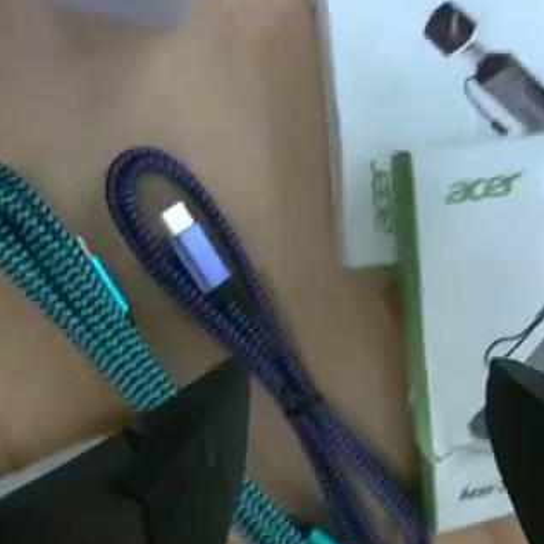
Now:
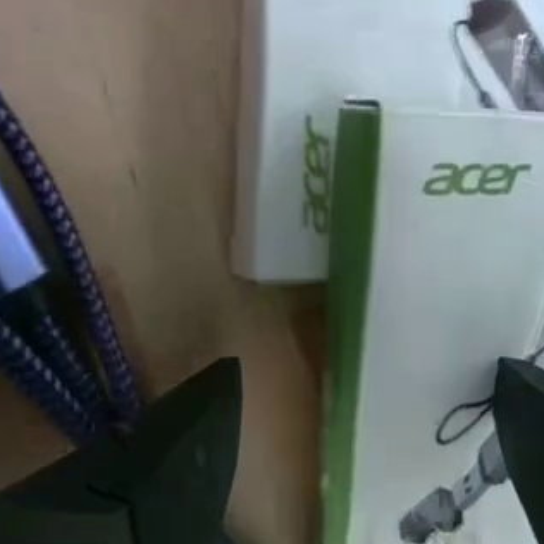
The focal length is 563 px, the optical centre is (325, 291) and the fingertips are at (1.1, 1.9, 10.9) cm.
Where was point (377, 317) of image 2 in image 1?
[428, 293]
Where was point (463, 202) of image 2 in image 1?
[476, 204]
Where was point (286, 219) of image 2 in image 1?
[365, 227]
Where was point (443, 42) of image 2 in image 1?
[458, 94]
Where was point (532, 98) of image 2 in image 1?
[536, 117]
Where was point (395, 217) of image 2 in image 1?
[430, 220]
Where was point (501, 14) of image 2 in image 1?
[501, 66]
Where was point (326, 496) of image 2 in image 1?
[413, 407]
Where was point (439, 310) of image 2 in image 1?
[470, 273]
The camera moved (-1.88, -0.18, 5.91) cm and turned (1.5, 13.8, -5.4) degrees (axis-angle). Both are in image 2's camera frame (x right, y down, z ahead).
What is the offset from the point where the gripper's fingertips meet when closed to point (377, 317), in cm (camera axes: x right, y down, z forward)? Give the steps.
Match in image 1: (428, 293)
Lens distortion: small
Corrected for the turn = (428, 293) rotated by (-1.5, -13.8, 5.4) degrees = (290, 311)
Shift in x = 290 - 377 = -87 px
Pixels from centre = 290 - 325 = -35 px
Depth = (focal length × move right - pixels from centre × move ahead) / shift = (563 × (-1.88) - (-35) × 5.91) / (-87) = (-1058.44 - (-206.85)) / (-87) = -851.59 / (-87) = 9.8 cm
Right of the camera = (x - centre x) × depth / focal length = (377 - 325) × 9.8 / 563 = 0.9 cm
Down from the camera = (y - centre y) × depth / focal length = (317 - 291) × 9.8 / 563 = 0.5 cm
Offset = (right, down, depth) - fingertips = (0.9, 0.5, 9.8) - (1.1, 1.9, 10.9) = (-0.2, -1.4, -1.1) cm
Between the fingers? maybe
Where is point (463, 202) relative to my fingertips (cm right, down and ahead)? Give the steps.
Match in image 1: (476, 204)
Lens distortion: small
Corrected for the turn = (476, 204) rotated by (-1.5, -13.8, 5.4) degrees = (343, 230)
Shift in x = 343 - 463 = -120 px
Pixels from centre = 343 - 325 = 18 px
Depth = (focal length × move right - pixels from centre × move ahead) / shift = (563 × (-1.88) - 18 × 5.91) / (-120) = (-1058.44 - 106.38) / (-120) = -1164.82 / (-120) = 9.7 cm
Right of the camera = (x - centre x) × depth / focal length = (463 - 325) × 9.7 / 563 = 2.4 cm
Down from the camera = (y - centre y) × depth / focal length = (202 - 291) × 9.7 / 563 = -1.5 cm
Offset = (right, down, depth) - fingertips = (2.4, -1.5, 9.7) - (1.1, 1.9, 10.9) = (1.3, -3.4, -1.2) cm
Between the fingers? no
